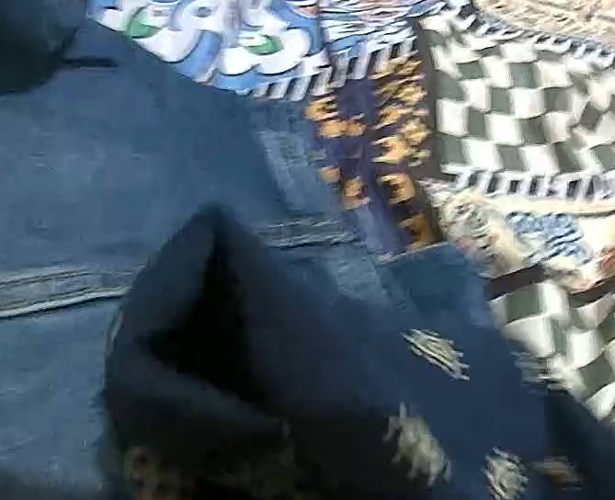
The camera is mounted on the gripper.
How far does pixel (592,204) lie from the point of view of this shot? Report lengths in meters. about 0.208 meters
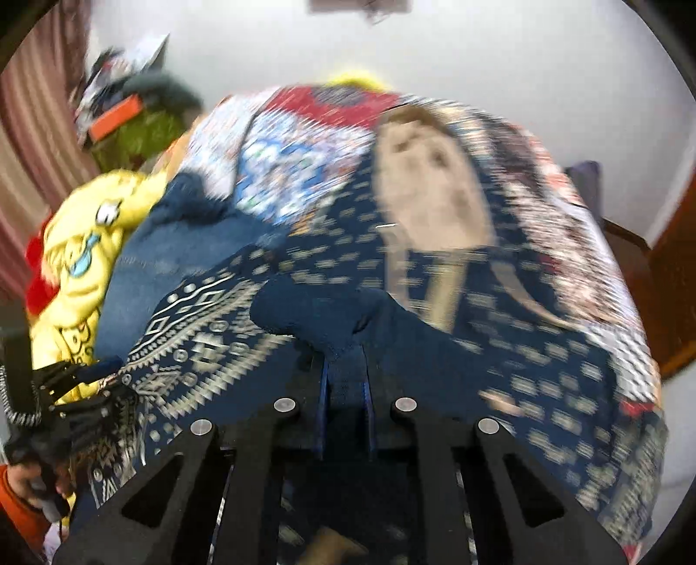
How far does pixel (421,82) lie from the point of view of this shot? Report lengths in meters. about 0.855 meters
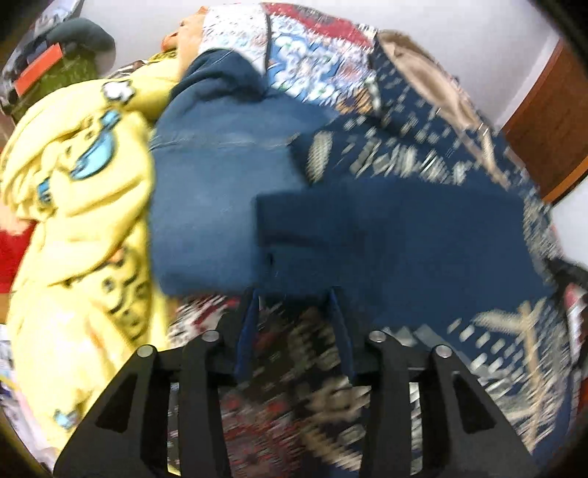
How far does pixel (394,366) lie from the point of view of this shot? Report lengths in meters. about 0.058 meters
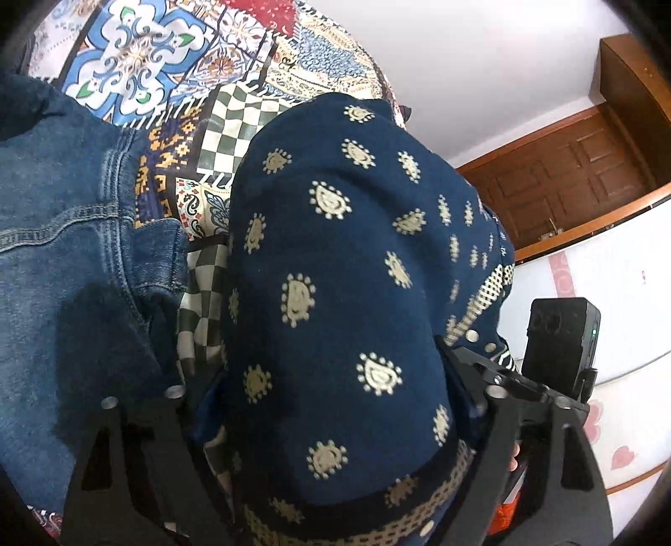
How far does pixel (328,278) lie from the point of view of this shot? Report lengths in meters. about 0.069 meters
